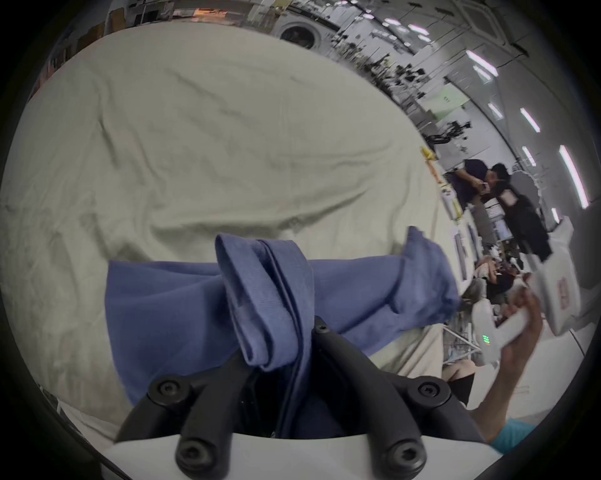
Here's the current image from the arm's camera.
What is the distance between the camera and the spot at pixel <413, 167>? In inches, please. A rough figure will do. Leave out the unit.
16
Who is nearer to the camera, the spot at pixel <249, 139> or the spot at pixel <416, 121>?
spot at pixel <249, 139>
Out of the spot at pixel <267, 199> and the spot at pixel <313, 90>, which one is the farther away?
spot at pixel <313, 90>
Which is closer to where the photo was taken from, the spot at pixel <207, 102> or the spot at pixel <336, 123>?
spot at pixel <207, 102>
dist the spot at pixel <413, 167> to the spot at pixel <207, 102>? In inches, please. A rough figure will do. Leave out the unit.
19
